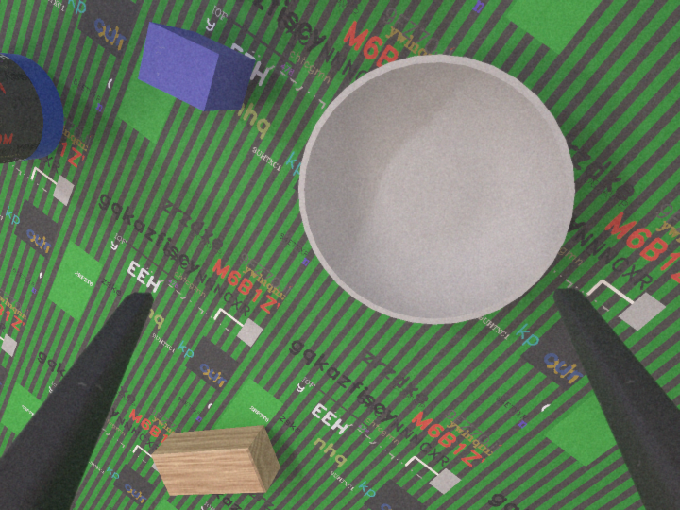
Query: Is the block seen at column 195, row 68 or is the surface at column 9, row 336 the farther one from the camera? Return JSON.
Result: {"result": "surface at column 9, row 336"}
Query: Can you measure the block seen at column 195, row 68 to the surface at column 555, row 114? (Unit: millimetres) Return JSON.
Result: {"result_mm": 168}
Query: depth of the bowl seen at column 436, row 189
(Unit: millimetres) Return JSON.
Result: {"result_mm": 234}
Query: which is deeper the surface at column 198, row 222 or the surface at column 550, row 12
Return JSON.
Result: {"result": "surface at column 198, row 222"}
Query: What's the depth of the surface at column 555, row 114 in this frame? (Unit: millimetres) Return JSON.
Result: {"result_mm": 212}
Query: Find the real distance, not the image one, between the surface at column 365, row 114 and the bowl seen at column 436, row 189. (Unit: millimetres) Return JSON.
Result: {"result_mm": 51}
